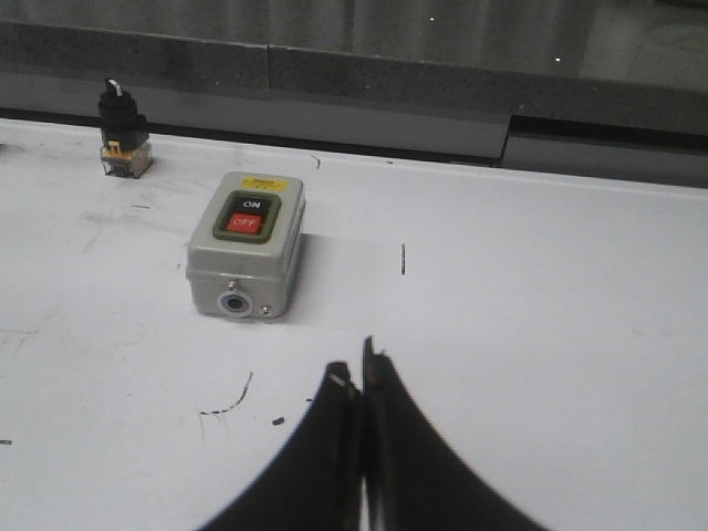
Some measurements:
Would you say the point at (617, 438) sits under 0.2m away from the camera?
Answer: nope
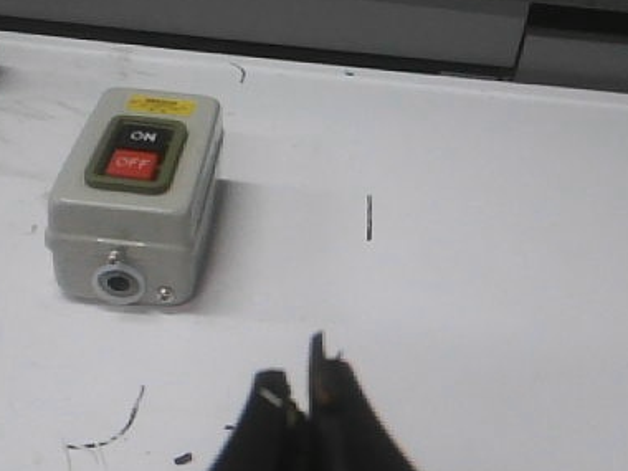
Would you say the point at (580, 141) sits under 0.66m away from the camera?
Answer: yep
